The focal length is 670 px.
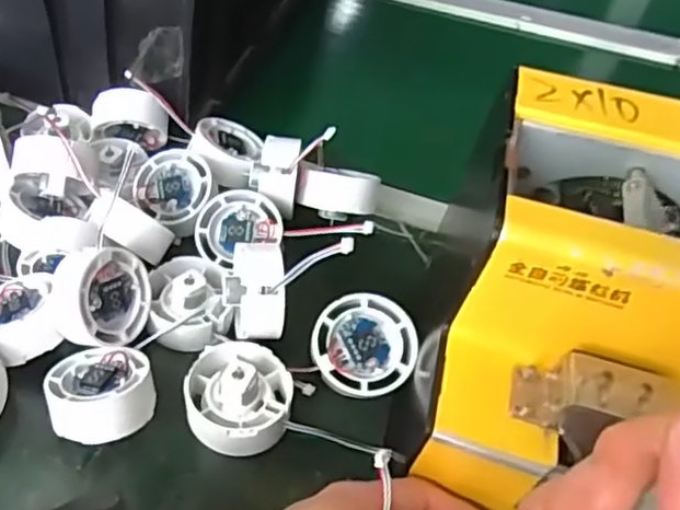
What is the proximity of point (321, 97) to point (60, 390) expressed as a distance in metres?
0.596

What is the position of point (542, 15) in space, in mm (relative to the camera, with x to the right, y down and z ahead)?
(191, -238, 735)

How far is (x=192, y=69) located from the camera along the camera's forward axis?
453 mm

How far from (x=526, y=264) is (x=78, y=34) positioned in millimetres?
356

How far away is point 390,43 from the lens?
80.8 centimetres

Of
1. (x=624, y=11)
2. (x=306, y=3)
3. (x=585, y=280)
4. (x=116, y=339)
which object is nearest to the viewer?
(x=585, y=280)

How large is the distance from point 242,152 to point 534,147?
20.8cm

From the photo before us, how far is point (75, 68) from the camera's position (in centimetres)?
47.9

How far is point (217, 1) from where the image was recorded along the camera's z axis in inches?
18.30

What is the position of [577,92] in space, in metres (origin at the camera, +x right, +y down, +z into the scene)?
(0.107, -0.077, 0.353)

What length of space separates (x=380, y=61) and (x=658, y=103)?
49.9 centimetres

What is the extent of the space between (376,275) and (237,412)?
0.552ft

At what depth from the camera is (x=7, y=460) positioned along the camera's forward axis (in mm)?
318

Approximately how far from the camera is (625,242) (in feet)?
0.956

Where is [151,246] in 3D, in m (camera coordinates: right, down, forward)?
(-0.114, -0.005, 0.391)

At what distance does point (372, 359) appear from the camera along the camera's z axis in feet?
1.234

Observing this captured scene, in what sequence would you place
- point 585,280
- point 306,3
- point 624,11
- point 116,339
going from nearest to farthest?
point 585,280 < point 116,339 < point 306,3 < point 624,11

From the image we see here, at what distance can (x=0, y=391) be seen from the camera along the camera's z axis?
0.319 m

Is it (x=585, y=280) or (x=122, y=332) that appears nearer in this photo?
(x=585, y=280)

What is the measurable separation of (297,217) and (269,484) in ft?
0.623

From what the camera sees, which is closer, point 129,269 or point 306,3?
point 129,269

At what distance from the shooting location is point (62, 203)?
1.336 feet

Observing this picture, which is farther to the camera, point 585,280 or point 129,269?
point 129,269
